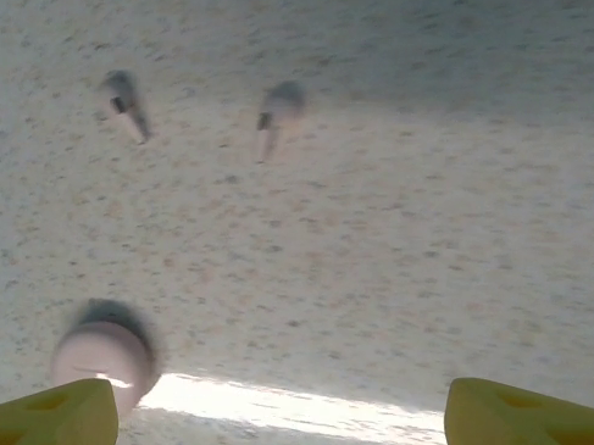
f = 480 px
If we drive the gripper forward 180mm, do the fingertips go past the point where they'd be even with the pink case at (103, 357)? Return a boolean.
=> true
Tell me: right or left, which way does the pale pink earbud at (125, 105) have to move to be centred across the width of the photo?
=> right
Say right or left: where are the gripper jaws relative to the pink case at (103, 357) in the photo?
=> right
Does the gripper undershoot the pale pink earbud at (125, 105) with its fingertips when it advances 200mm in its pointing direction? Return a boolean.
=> false
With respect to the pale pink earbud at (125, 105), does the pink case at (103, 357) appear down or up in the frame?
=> down
